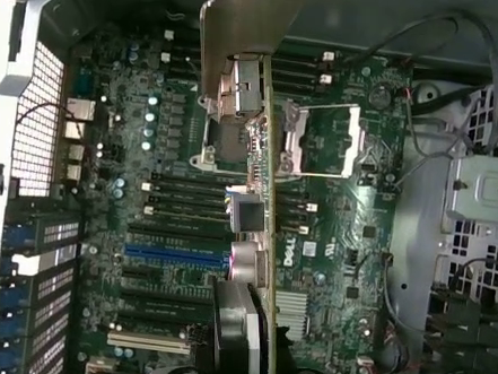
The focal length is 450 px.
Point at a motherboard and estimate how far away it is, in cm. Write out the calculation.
Position in the image: (164, 163)
Edge pixels: (79, 199), (394, 207)
Size in the image = √((394 − 79)² + (207 − 199)²) = 315 px
Actual size ≈ 29.3 cm
Distance from the camera = focal length × actual size / size in the image = 450 × 29.3 / 315 = 41.9 cm
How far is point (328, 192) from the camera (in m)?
0.412
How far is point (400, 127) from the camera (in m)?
0.412
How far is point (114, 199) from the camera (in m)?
0.411
